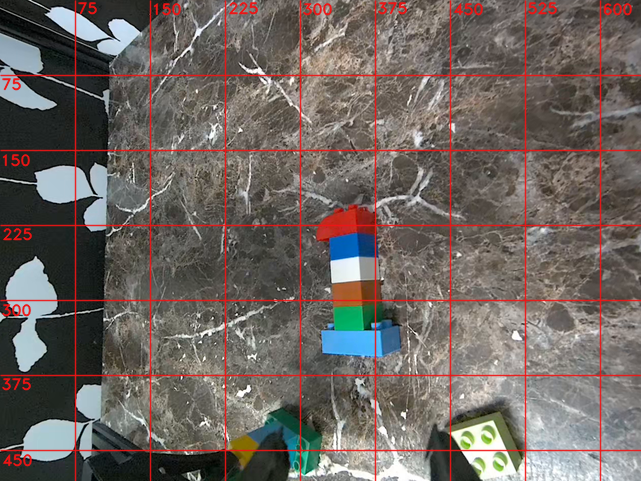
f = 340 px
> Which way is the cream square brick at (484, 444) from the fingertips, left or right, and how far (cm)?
8.9 centimetres to the right
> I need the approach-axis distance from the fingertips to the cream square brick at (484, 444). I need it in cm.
9.3 centimetres
